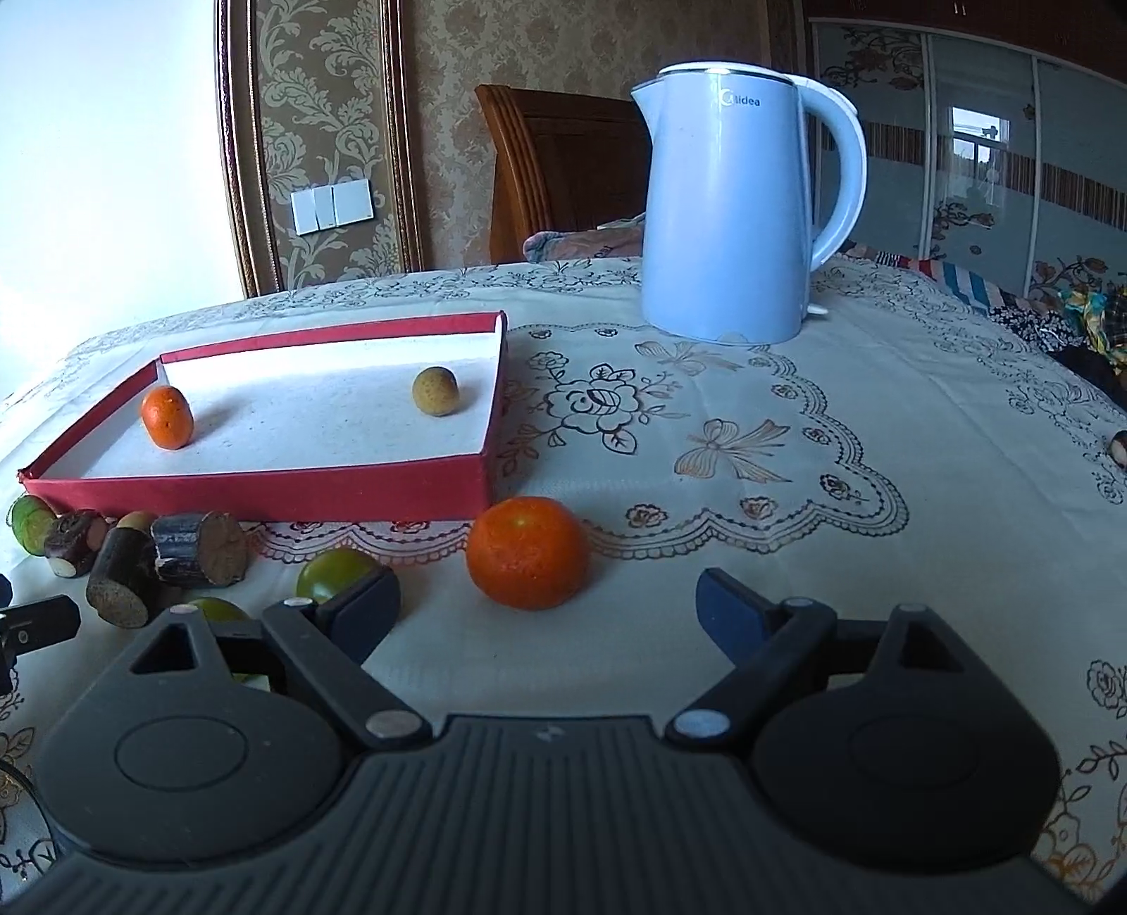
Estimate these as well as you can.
- the small tan fruit width estimate: 2.8 cm
- the blue kettle camera depth: 35.4 cm
- front-most of the small tan fruit, the red tray: the red tray
- 3D dist the blue kettle located at [740, 205] to the small tan fruit located at [435, 391]: 27.0 cm
